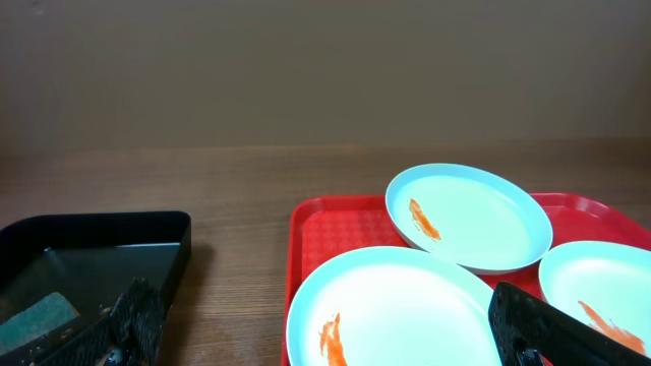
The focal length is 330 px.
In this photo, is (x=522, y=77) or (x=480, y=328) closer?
(x=480, y=328)

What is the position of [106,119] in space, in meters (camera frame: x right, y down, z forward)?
(-0.388, -0.115, 0.579)

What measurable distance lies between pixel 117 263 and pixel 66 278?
45mm

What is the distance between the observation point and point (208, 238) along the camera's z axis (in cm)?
38.2

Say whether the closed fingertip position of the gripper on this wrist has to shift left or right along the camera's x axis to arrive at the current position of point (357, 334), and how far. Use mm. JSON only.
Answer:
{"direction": "right", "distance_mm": 27}

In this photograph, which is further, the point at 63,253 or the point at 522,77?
the point at 522,77

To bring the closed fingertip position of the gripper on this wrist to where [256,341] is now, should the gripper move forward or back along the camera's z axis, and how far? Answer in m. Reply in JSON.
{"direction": "forward", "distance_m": 0.174}

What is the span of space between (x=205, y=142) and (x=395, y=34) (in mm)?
385

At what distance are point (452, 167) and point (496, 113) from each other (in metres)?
0.27

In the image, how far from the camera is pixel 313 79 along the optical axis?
572 millimetres

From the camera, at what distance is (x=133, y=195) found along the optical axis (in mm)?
464

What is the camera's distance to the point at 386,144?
0.63m

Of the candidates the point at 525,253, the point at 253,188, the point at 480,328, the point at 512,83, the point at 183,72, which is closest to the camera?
the point at 480,328

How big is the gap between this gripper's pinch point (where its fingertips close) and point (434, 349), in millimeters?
212

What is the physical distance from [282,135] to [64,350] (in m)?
0.57

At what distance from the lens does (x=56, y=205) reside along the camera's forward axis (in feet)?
1.45

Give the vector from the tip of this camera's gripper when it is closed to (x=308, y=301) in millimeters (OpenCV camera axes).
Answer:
(-14, 66, 186)

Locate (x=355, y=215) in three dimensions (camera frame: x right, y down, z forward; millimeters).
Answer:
(38, 39, 421)

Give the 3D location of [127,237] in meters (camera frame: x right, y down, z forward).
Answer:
(-0.220, 0.059, 0.363)

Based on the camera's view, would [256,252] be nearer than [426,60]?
Yes

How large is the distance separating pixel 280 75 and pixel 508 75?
0.41m

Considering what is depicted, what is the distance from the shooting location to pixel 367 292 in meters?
0.31

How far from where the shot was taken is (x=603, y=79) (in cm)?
62.0

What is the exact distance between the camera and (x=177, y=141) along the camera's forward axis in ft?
2.00

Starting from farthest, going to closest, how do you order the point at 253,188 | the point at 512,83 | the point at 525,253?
the point at 512,83 → the point at 253,188 → the point at 525,253

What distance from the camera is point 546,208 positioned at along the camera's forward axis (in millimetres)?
439

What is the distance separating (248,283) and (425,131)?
0.46m
